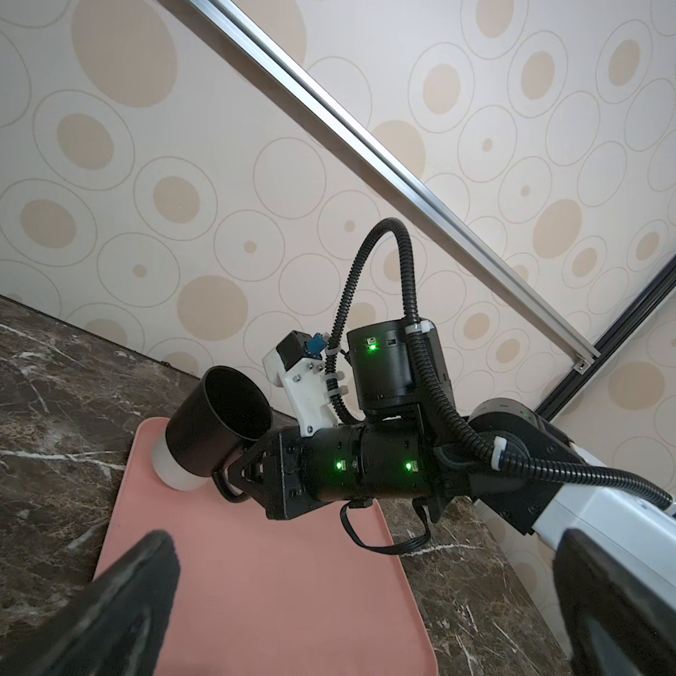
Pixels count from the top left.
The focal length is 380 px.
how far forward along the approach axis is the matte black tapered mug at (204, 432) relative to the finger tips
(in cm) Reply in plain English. For the fingertips to be even with the matte black tapered mug at (204, 432), the arm must advance 22.4 centimeters.
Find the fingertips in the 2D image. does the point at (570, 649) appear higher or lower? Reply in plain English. In the 2D image, the point at (570, 649) appears lower than the fingertips.
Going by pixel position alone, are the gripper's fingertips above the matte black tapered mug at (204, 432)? No.
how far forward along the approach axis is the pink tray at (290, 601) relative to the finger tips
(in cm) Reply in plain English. For the fingertips to be even with the pink tray at (290, 601), the arm must advance 17.5 centimeters.
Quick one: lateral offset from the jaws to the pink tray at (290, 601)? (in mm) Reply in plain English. For the fingers to line up with the pink tray at (290, 601), the hand should shift 76 millimeters left.
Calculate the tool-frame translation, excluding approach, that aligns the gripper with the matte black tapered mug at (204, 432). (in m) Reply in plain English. The sideways and vertical offset from the gripper's axis to the matte black tapered mug at (204, 432) is 0.152 meters left and 0.153 meters down.
